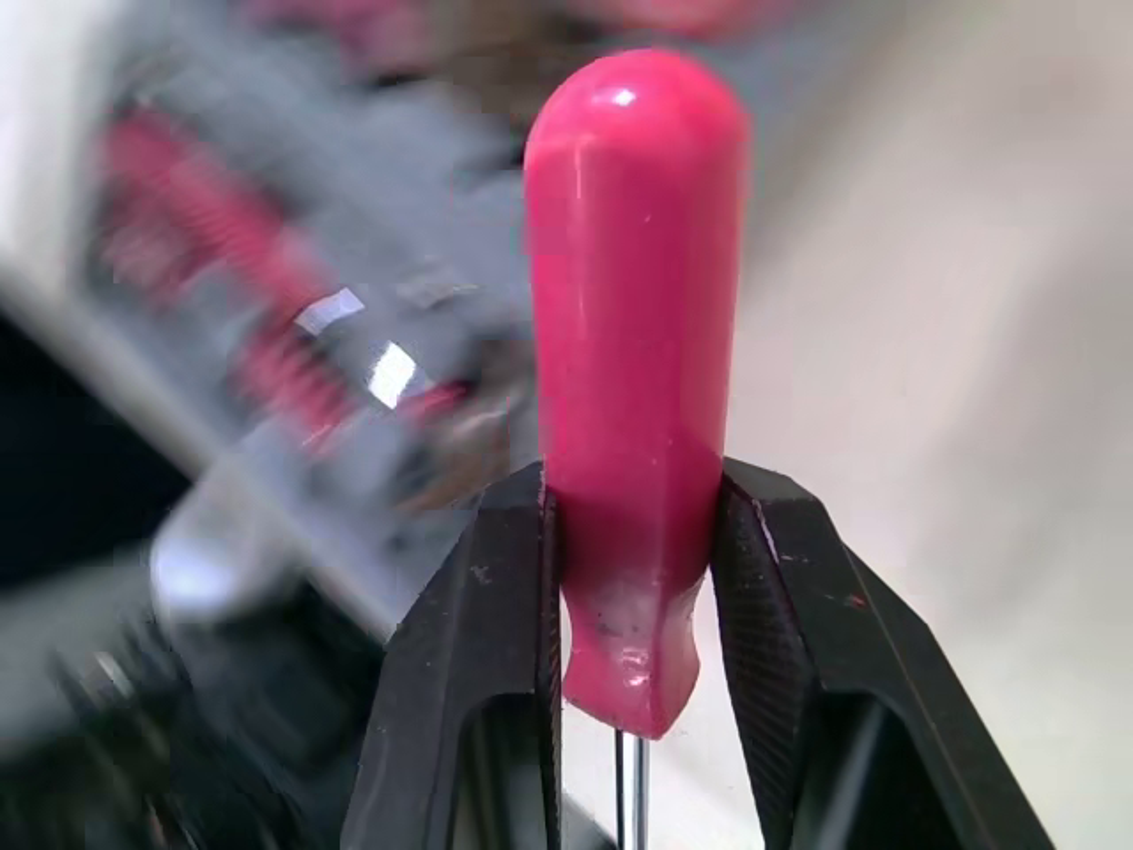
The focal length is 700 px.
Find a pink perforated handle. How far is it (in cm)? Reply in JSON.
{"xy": [634, 169], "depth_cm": 6.5}
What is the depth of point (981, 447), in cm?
14.1
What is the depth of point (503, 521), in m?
0.076
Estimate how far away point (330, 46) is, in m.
0.179
